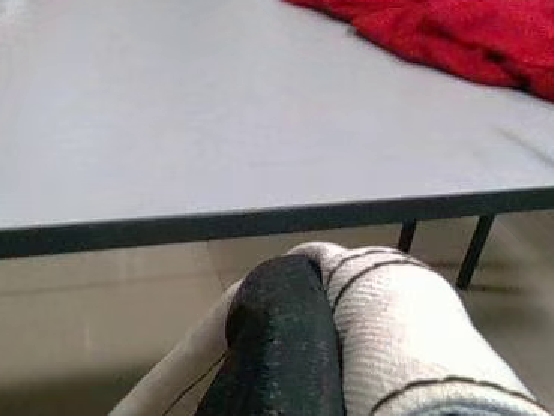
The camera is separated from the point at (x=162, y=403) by 10.8 cm.
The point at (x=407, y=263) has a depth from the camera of 8.7 cm.
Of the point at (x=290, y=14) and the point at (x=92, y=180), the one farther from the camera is the point at (x=290, y=14).
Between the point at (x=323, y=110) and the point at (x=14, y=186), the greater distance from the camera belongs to the point at (x=323, y=110).
